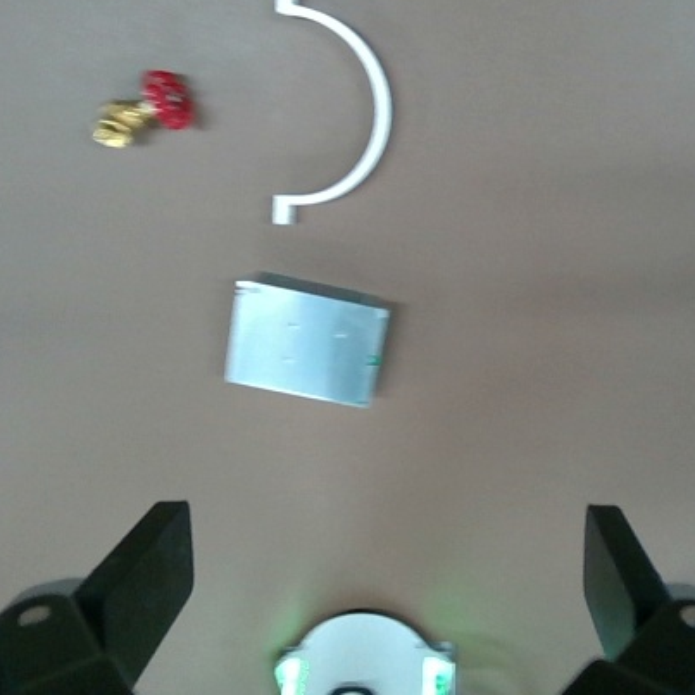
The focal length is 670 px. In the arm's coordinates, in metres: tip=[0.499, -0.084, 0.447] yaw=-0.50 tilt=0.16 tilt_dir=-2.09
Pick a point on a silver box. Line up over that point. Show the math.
Silver box: at (304, 340)
Where the gripper would land: (418, 232)
Gap right in the image: about -0.103 m
Gap up in the image: about -0.088 m
Image right, in the arm's axes = (cos(yaw), sin(yaw)) = (cos(-0.50), sin(-0.50)) = (0.878, -0.479)
Image up, in the arm's axes = (-sin(yaw), cos(yaw)) = (0.479, 0.878)
Move = gap right * image right + gap up * image up = -0.103 * (0.878, -0.479) + (-0.088) * (0.479, 0.878) = (-0.133, -0.028) m
Goal = tip + move = (0.499, -0.084) + (-0.133, -0.028) = (0.366, -0.112) m
Distance to move = sqrt((-0.133)^2 + (-0.028)^2) = 0.136 m
Already lined up (within 0.02 m)? 0.136 >= 0.02, so no
